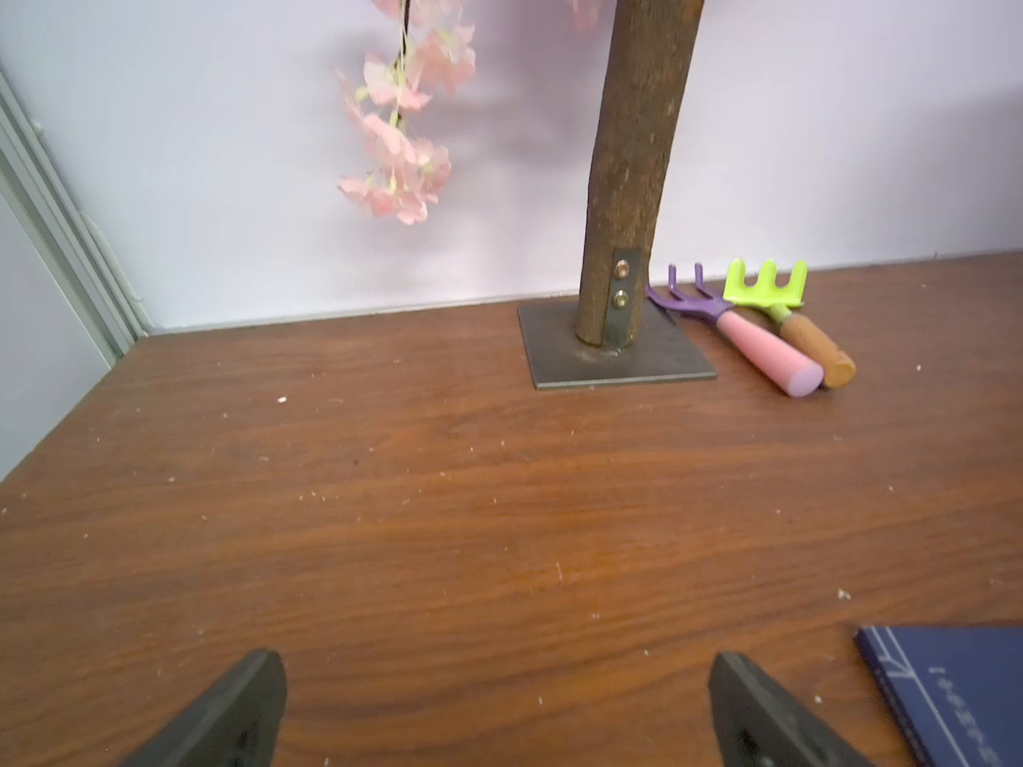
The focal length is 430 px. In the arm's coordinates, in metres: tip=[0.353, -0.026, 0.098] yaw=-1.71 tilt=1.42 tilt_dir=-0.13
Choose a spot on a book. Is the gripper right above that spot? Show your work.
Book: at (993, 696)
Where the gripper would land: below the picture
Offset right in the picture ~ 0.184 m
Offset up in the picture ~ 0.022 m
Picture right, in the arm's axes = (cos(yaw), sin(yaw)) = (cos(-1.71), sin(-1.71)) = (-0.139, -0.990)
Picture up, in the arm's axes = (-sin(yaw), cos(yaw)) = (0.990, -0.139)
Move = offset right * picture right + offset up * picture up = 0.184 * (-0.139, -0.990) + 0.022 * (0.990, -0.139) = (-0.004, -0.185) m
Goal = tip + move = (0.353, -0.026) + (-0.004, -0.185) = (0.349, -0.211) m
Length of the move = sqrt((-0.004)**2 + (-0.185)**2) = 0.185 m
Lined up (within 0.02 m)? 0.185 >= 0.02, so no
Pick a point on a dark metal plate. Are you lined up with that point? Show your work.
Dark metal plate: at (665, 358)
Where the gripper would land: below the picture
Offset right in the picture ~ 0.132 m
Offset up in the picture ~ 0.251 m
Picture right, in the arm's axes = (cos(yaw), sin(yaw)) = (cos(-1.71), sin(-1.71)) = (-0.139, -0.990)
Picture up, in the arm's axes = (-sin(yaw), cos(yaw)) = (0.990, -0.139)
Move = offset right * picture right + offset up * picture up = 0.132 * (-0.139, -0.990) + 0.251 * (0.990, -0.139) = (0.230, -0.166) m
Goal = tip + move = (0.353, -0.026) + (0.230, -0.166) = (0.583, -0.192) m
Length of the move = sqrt(0.230**2 + (-0.166)**2) = 0.284 m
Lined up (within 0.02 m)? 0.284 >= 0.02, so no
